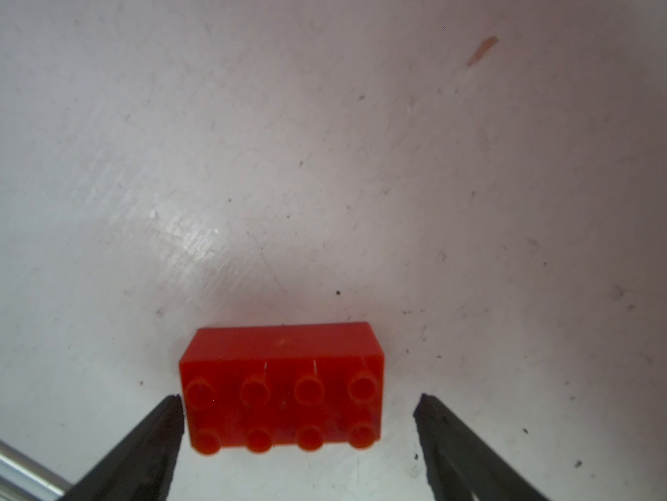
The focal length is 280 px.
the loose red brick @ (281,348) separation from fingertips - 0.9 inches
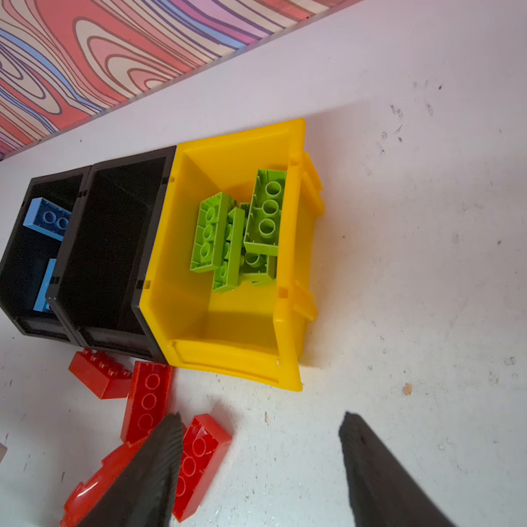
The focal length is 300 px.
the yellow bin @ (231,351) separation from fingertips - 5.3 inches
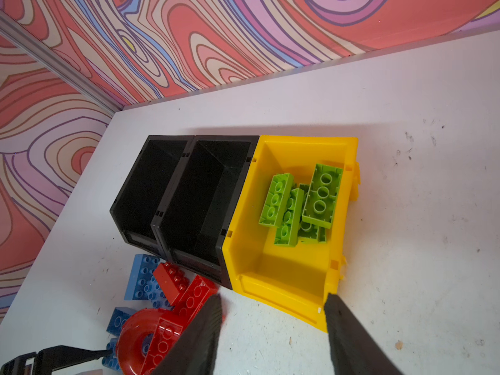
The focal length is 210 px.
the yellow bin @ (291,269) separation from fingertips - 7.2 inches
